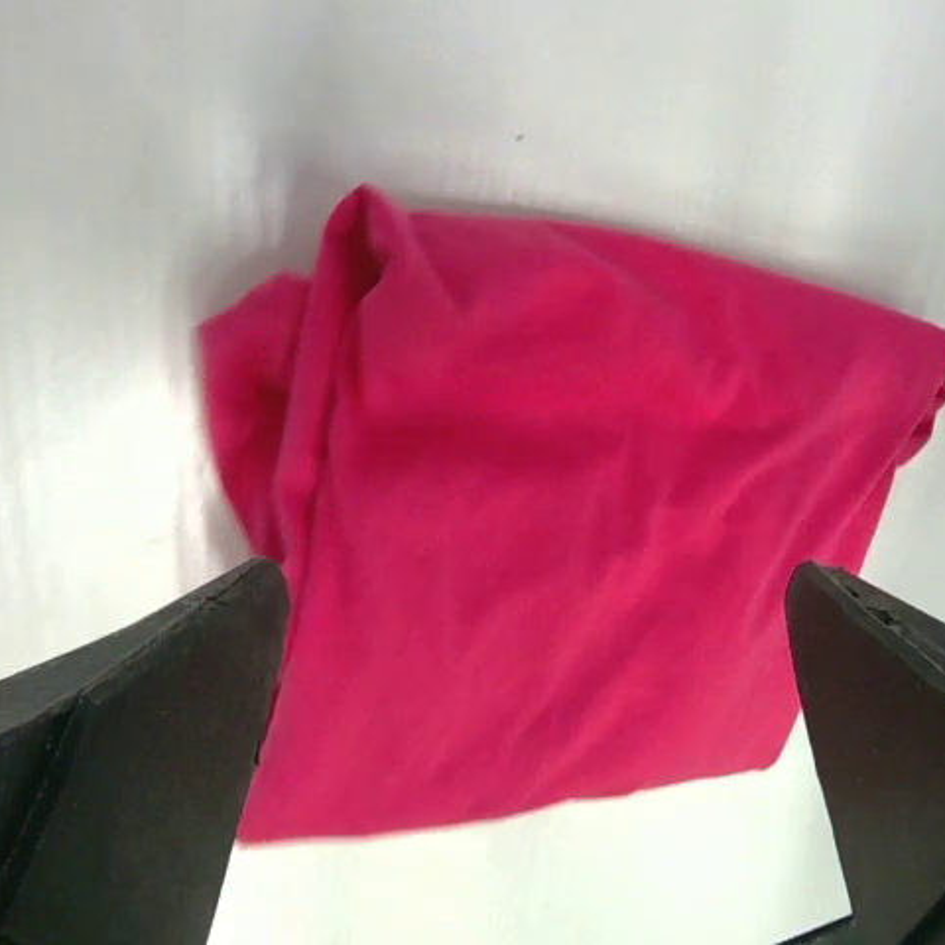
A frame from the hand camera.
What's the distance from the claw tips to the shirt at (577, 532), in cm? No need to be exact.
Measured at the fingertips, my distance to the shirt at (577, 532) is 12 cm.

